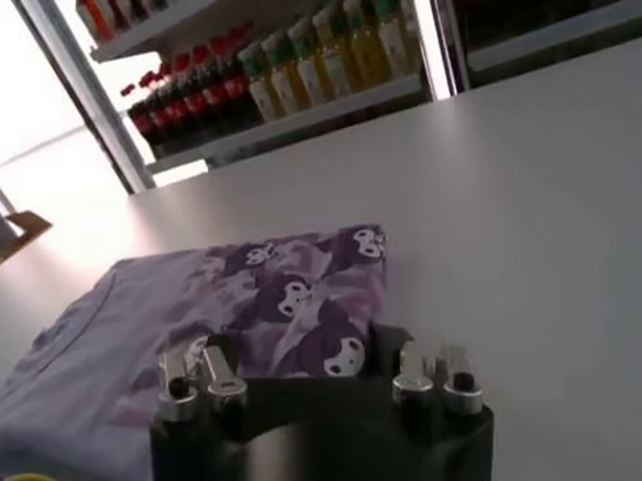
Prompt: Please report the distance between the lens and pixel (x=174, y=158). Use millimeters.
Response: 1309 mm.

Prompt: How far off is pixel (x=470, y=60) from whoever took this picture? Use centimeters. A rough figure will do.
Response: 94 cm.

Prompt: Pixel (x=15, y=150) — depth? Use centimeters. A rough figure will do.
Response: 248 cm.

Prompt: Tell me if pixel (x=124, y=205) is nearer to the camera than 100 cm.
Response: Yes.

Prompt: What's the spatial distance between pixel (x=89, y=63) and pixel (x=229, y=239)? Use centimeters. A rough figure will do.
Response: 202 cm.

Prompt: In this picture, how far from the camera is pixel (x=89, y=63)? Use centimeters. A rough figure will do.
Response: 197 cm.

